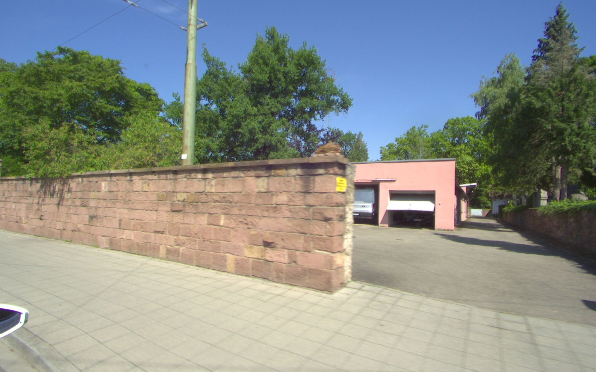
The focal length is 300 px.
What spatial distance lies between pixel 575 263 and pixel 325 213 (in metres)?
7.61

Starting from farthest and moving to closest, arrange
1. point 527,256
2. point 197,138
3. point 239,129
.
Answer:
point 197,138 > point 239,129 > point 527,256

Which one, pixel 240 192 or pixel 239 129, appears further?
pixel 239 129

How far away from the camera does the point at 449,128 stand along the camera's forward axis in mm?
76595

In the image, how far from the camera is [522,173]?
19.9 m

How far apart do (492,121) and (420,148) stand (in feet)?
157

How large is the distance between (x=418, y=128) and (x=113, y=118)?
73344 millimetres

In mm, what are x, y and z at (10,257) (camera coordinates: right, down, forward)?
(-6214, 1501, 6575)

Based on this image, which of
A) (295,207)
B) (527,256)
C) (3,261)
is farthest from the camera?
(527,256)

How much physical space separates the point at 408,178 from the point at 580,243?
959 centimetres

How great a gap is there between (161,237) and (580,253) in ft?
40.5

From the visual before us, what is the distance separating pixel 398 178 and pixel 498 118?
1185 cm

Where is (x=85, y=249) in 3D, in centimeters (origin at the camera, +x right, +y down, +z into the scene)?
(-535, 155, 765)

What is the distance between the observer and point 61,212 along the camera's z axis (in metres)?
9.24

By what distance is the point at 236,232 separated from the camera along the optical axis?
5456 millimetres

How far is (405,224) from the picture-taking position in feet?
70.1

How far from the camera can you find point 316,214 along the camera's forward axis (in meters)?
4.62

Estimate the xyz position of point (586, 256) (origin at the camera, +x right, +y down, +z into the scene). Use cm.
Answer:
(866, 204, 911)

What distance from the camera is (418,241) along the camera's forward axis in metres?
12.7

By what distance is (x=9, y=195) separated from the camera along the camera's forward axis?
38.4 feet

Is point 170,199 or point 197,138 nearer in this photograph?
point 170,199

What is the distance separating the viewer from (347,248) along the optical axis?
9.61 metres
